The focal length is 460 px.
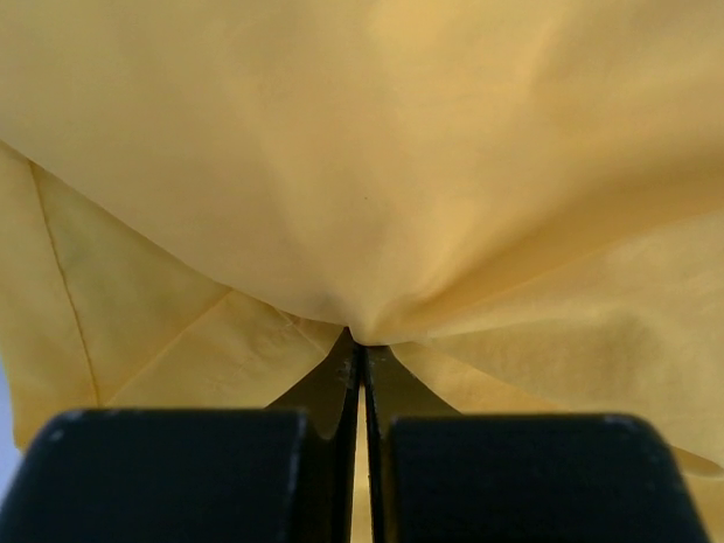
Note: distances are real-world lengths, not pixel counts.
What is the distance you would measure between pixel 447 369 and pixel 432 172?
63 mm

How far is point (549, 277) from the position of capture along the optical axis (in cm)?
13.6

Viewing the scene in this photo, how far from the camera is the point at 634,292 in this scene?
13.8cm

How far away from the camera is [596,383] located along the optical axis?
0.146 meters

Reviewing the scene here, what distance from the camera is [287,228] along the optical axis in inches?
5.22

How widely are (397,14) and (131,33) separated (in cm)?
6.9

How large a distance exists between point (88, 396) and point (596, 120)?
0.179 metres

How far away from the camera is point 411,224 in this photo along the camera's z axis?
5.19 inches

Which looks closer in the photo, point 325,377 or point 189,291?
point 325,377

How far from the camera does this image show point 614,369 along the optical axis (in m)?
0.145

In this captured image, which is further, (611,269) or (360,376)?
(611,269)

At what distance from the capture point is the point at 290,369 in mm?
145

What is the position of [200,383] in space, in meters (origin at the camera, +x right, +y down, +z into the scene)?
(-0.052, 0.036, 0.147)

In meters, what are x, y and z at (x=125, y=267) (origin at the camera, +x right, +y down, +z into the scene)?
(-0.074, -0.001, 0.144)

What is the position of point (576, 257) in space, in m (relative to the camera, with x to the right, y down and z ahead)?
(0.063, -0.004, 0.136)

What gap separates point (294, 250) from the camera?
13.4 cm

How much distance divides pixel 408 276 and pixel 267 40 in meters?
0.073

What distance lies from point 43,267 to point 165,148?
5.7cm

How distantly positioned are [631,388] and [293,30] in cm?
14.7

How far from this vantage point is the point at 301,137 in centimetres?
12.6
